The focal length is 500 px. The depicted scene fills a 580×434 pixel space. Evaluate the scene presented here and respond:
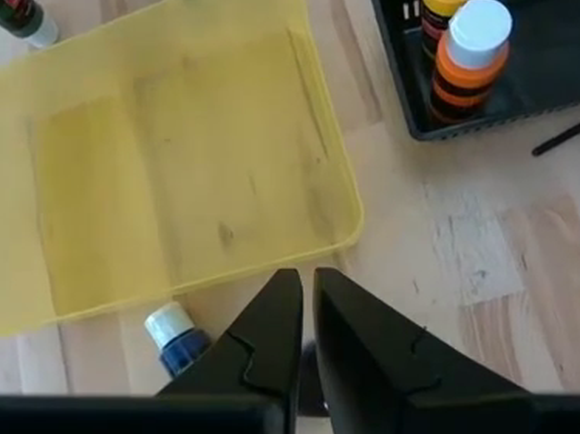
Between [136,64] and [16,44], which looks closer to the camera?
[136,64]

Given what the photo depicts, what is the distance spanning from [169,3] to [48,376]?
0.909ft

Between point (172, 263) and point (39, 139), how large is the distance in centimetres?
16.2

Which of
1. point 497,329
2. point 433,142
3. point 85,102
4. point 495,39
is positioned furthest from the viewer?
point 85,102

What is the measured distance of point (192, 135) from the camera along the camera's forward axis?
367mm

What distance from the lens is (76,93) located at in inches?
14.98

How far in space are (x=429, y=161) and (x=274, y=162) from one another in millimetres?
103

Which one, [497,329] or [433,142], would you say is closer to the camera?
[497,329]

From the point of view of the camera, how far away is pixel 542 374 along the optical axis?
11.54 inches

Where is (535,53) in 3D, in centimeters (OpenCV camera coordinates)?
(15.6, -10.5, 32.2)

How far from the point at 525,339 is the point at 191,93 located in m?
0.278

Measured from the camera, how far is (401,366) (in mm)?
66

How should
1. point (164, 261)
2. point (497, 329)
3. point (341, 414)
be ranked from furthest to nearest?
point (164, 261) → point (497, 329) → point (341, 414)

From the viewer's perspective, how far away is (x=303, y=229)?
1.106 feet

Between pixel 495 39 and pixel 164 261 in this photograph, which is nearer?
pixel 495 39

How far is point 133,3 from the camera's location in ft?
1.316

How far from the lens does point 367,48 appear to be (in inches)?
13.78

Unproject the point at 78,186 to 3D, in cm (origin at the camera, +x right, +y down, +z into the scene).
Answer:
(-16.6, -2.4, 38.2)

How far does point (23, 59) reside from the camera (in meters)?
0.331

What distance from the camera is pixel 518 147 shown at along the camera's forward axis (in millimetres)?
317

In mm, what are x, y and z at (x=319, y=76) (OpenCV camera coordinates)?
(20, -99, 349)

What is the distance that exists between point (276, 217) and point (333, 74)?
0.355ft

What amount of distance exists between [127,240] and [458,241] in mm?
229
